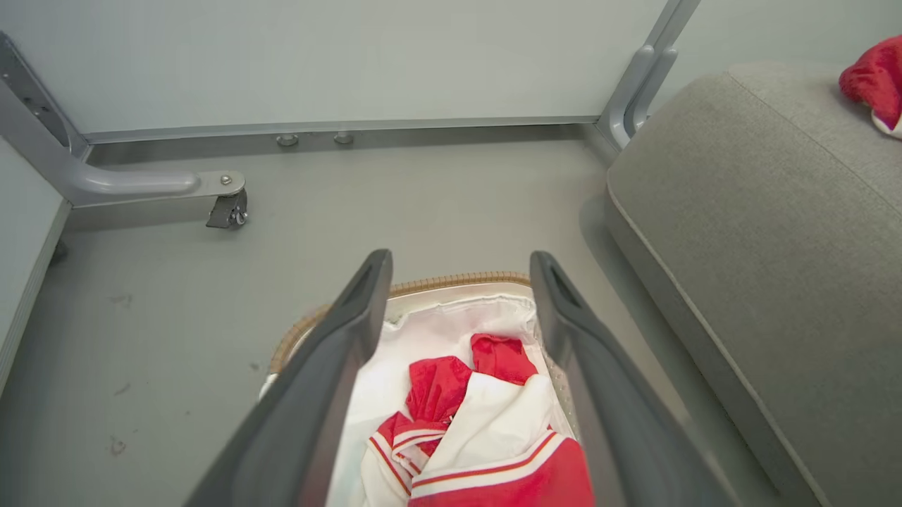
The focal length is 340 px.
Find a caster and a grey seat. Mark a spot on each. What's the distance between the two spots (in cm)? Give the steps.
Caster: pixel (230, 210), depth ≈ 47.6 cm
Grey seat: pixel (776, 233), depth ≈ 33.6 cm
Difference across the image ≈ 64.3 cm
Depth difference = 47.6 − 33.6 = 14.0 cm
Distance = √(difference across the image² + depth difference²) = √(64.3² + 14.0²) = 65.8 cm
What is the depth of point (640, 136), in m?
0.491
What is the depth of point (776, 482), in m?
0.380
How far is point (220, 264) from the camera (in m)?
0.482
